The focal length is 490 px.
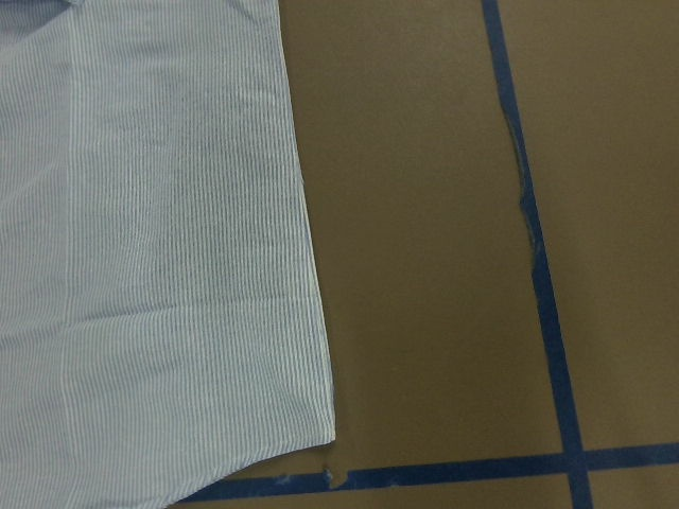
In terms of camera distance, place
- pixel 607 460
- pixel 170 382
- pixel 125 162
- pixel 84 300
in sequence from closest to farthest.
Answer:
pixel 607 460 → pixel 170 382 → pixel 84 300 → pixel 125 162

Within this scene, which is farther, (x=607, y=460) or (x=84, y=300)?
(x=84, y=300)

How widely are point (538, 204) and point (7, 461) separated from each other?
0.336 meters

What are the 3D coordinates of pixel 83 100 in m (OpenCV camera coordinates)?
(-0.174, -0.103, 0.330)

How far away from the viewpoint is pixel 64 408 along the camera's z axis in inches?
11.11

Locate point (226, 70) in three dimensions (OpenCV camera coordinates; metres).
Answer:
(-0.075, -0.120, 0.323)

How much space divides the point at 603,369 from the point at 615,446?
3.8 centimetres

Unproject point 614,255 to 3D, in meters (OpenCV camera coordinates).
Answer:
(0.150, 0.001, 0.268)

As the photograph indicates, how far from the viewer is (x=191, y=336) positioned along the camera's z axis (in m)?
0.281

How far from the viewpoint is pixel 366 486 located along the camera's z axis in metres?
0.260

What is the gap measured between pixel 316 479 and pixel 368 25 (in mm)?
276

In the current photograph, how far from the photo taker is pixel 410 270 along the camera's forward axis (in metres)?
0.284

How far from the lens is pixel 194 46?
1.087ft

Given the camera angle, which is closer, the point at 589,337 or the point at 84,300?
the point at 589,337

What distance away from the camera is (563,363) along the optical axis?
26.0 centimetres

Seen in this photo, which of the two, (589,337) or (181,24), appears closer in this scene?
(589,337)

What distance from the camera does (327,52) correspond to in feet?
1.043

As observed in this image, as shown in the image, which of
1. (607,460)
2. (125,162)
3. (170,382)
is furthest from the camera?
(125,162)

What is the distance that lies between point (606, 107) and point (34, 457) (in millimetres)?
385

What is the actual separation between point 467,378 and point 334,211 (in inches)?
4.78

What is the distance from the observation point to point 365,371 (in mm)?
275

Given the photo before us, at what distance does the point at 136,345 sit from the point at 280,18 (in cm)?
22.8

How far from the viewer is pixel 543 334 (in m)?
0.265
